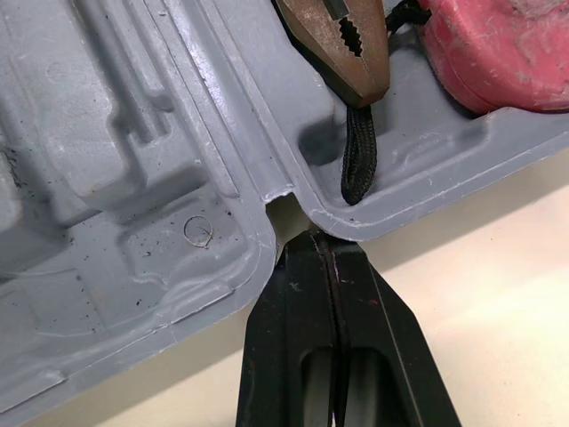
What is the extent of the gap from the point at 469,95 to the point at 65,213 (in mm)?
116

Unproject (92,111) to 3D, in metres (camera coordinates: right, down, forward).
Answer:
(-0.048, -0.025, 0.085)

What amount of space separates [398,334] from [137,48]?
90 mm

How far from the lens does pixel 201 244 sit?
98 mm

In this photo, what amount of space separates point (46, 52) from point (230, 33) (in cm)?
4.7

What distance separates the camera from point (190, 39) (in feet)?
0.29

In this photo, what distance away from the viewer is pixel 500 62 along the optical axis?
84 millimetres

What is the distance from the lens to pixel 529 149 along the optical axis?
0.08m

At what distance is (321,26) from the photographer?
0.287ft

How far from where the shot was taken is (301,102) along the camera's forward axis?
0.08 metres

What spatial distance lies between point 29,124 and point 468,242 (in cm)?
13.2

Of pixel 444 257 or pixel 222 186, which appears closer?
pixel 222 186

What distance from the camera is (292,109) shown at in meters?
0.08

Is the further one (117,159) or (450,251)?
(450,251)

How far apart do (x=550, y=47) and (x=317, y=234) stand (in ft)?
0.24

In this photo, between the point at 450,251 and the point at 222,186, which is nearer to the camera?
the point at 222,186

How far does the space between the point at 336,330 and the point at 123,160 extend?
0.208 ft

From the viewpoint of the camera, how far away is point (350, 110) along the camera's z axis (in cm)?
9.4

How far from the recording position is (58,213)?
0.10 meters

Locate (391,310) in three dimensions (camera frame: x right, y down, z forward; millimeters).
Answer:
(19, 18, 64)

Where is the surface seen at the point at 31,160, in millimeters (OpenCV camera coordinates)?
(-67, -14, 90)
